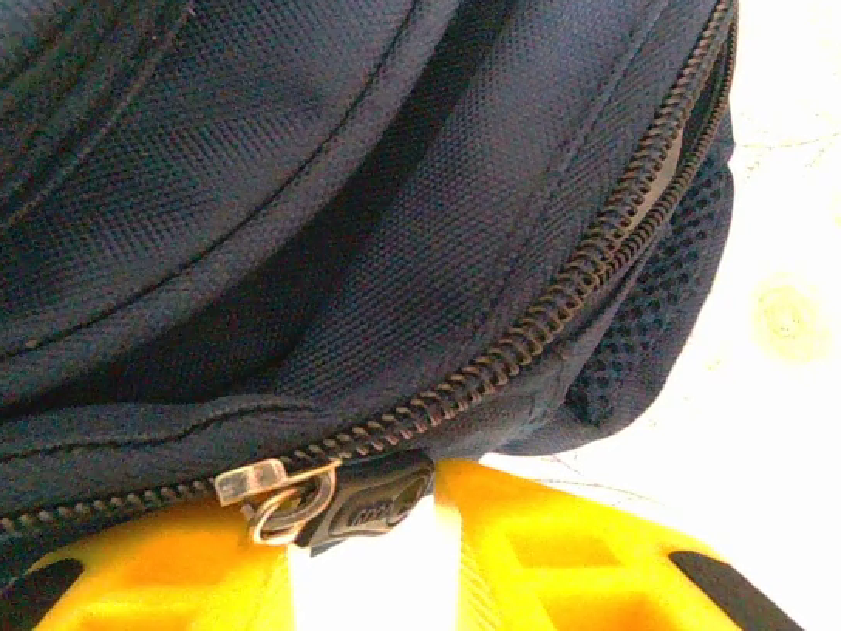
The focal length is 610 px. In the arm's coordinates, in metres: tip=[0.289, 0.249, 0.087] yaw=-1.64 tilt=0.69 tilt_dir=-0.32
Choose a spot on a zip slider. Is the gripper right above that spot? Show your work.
Zip slider: pixel (362, 500)
Spot straight below the gripper: (374, 489)
Error right in the image: about -0.004 m
Error up in the image: about 0.001 m
Image right, in the arm's axes = (cos(yaw), sin(yaw)) = (cos(-1.64), sin(-1.64)) = (-0.069, -0.998)
Image up, in the arm's axes = (-sin(yaw), cos(yaw)) = (0.998, -0.069)
Move = error right * image right + error up * image up = -0.004 * (-0.069, -0.998) + 0.001 * (0.998, -0.069) = (0.001, 0.004) m
Target = tip + move = (0.289, 0.249) + (0.001, 0.004) = (0.290, 0.253) m
Length of the move = sqrt(0.001^2 + 0.004^2) = 0.004 m
Lined up (within 0.02 m)? 0.004 < 0.02, so yes
